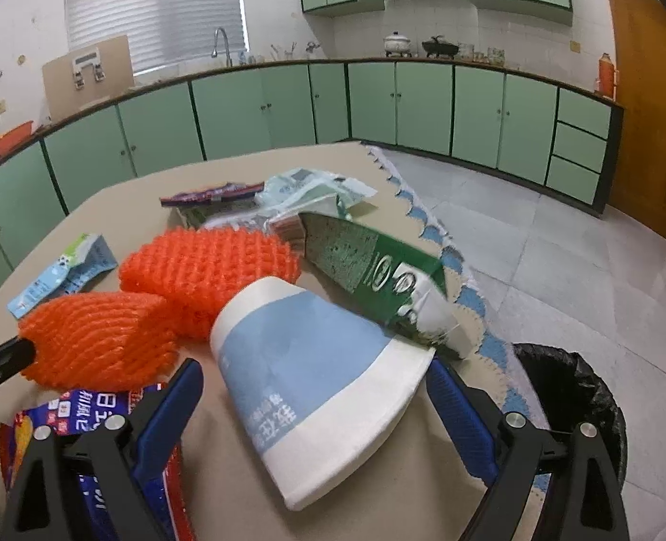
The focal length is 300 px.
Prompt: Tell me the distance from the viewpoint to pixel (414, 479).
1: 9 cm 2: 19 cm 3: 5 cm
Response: 1: 9 cm

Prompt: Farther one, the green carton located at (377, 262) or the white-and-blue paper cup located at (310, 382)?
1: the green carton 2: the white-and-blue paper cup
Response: 1: the green carton

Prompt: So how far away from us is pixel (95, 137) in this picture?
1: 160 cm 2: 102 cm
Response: 2: 102 cm

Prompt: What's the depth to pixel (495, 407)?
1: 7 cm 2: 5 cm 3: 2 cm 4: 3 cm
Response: 1: 7 cm

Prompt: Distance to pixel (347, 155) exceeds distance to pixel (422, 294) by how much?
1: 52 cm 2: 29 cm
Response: 2: 29 cm

